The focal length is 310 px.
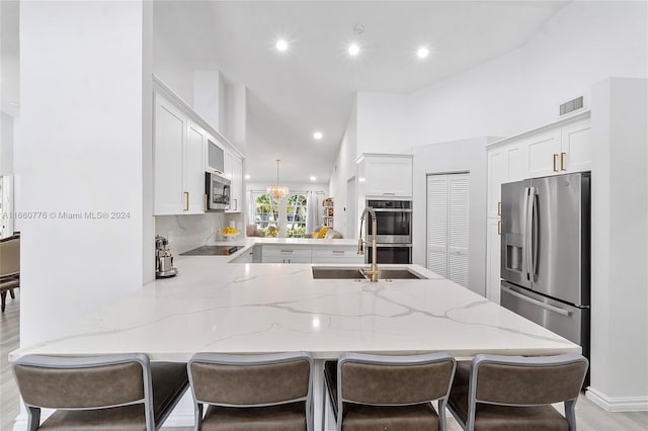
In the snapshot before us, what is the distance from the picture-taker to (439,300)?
160 cm

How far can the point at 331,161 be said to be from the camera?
9.76 metres

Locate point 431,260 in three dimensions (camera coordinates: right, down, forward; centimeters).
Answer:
(155, 65, 439)

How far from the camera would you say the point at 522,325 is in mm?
1270

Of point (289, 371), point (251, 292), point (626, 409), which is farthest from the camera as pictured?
point (626, 409)

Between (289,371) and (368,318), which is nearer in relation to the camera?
(289,371)

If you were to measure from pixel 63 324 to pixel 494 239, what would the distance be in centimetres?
393

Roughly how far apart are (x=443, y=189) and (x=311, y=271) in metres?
2.74

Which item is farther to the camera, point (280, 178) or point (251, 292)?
point (280, 178)

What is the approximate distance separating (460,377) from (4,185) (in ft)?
26.2

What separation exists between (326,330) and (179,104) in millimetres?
2058

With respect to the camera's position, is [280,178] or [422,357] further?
[280,178]

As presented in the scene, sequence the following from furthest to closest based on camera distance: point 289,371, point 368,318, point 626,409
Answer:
point 626,409
point 368,318
point 289,371

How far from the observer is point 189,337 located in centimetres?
110

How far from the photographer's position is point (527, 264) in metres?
2.65

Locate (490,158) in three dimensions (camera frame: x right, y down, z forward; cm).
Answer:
(197, -68, 362)

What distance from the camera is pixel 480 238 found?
3.84m

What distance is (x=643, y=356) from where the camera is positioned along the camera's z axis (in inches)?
81.2

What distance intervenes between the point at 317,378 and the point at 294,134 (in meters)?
6.43

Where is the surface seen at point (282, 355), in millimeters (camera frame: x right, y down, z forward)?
(-128, 437, 952)

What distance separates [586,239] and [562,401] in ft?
5.57

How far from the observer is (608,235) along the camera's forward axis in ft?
6.68

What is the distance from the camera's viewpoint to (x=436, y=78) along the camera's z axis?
4.51 metres
